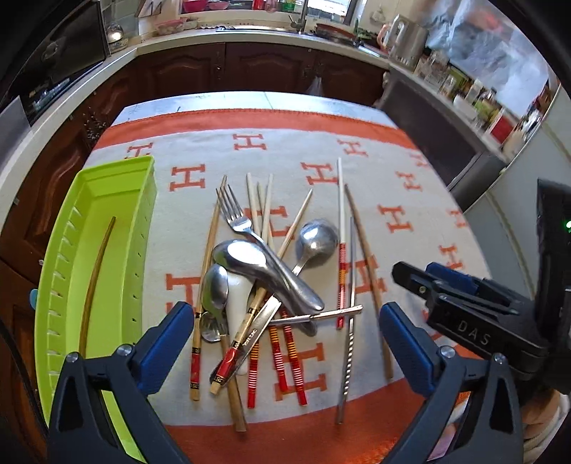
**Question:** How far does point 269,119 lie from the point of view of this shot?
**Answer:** 34.2 centimeters.

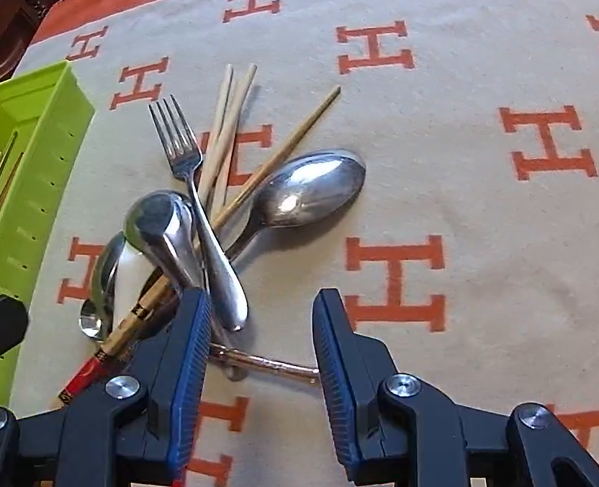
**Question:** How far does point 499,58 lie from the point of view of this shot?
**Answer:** 22.6 centimeters.

